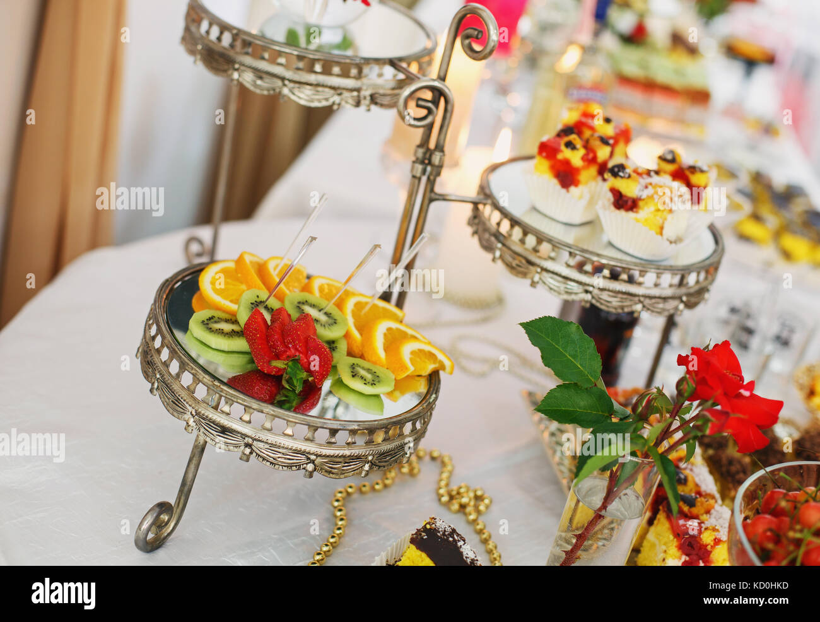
The breadth of the cupcake @ (576, 165) is about 8 cm.
Measured along its longest side, the fruit platter is about 24 cm.
The longest side of the mirrored tray @ (261, 421) is approximately 22 cm.
In the real world, the longest dimension of the cupcake @ (576, 165) is about 11 cm.
The real-world distance between the fruit platter @ (284, 373) and the mirrored tray @ (261, 421) is approximately 6 cm.
